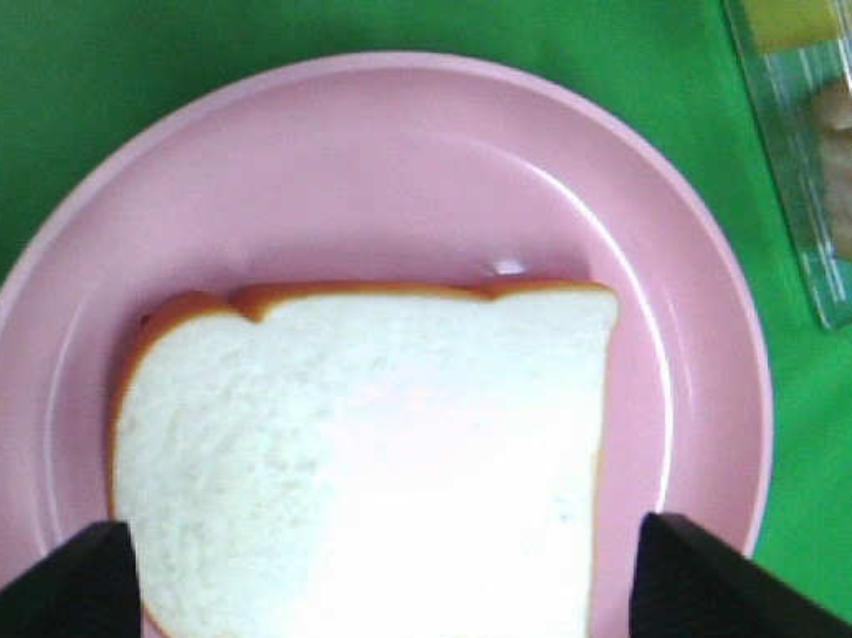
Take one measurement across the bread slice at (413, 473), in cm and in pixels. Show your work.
True span: about 12.6 cm
Endpoints: (111, 477), (596, 472)
Span in pixels = sqrt((596 - 111)^2 + (477 - 472)^2) = 485 px
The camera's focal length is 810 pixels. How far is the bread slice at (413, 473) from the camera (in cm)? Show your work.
Depth = focal length * true span / span in pixels = 810 * 12.6 / 485 = 21.0 cm
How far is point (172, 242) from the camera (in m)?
0.196
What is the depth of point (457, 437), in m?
0.212
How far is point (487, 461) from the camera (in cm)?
21.5
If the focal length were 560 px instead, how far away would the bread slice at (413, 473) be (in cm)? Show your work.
Depth = focal length * true span / span in pixels = 560 * 12.6 / 485 = 14.5 cm
